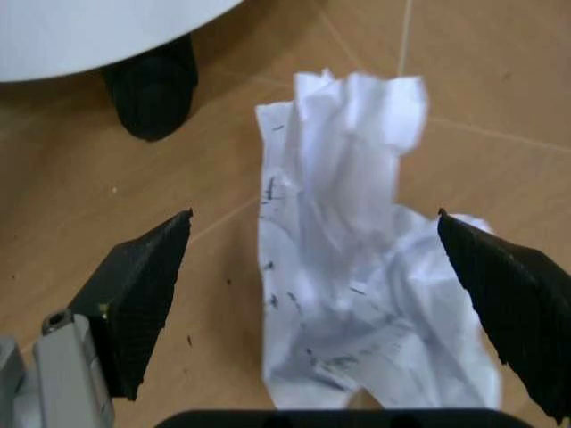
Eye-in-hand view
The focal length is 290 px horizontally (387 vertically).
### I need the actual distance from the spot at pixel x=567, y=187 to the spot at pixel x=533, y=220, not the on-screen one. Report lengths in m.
~0.032 m.

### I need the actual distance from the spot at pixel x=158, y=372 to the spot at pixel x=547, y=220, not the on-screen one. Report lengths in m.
~0.243 m.

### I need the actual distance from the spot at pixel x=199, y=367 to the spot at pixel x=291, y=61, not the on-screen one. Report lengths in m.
~0.183 m.

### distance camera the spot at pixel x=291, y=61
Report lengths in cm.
~23.5 cm.

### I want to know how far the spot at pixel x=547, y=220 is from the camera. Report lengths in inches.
~6.9 in.

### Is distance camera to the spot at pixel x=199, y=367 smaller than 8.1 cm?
Nope.

